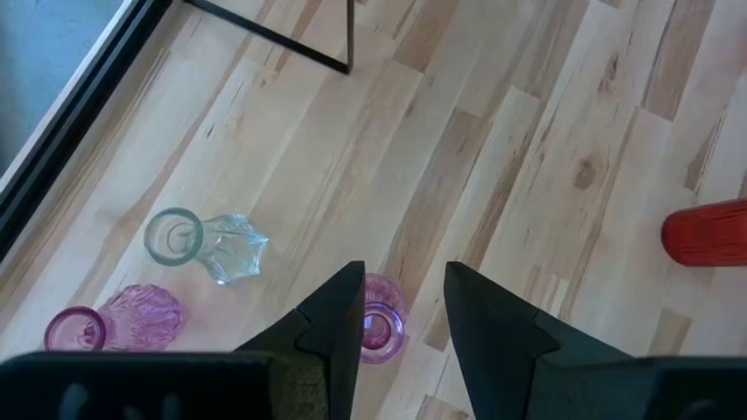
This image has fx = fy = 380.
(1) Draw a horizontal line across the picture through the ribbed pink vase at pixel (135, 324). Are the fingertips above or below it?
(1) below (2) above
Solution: (2) above
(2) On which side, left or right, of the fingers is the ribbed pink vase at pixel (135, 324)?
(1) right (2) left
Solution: (2) left
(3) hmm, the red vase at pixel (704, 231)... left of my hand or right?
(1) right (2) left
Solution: (1) right
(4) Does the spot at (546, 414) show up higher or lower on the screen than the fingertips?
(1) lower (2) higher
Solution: (1) lower
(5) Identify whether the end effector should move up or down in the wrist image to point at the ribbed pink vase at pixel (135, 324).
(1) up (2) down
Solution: (2) down
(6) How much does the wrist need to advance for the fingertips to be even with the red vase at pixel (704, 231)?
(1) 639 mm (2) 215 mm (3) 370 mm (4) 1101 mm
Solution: (2) 215 mm
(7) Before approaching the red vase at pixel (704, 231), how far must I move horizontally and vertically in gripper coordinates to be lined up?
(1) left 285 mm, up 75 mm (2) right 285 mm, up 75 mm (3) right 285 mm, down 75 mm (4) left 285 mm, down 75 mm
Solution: (3) right 285 mm, down 75 mm
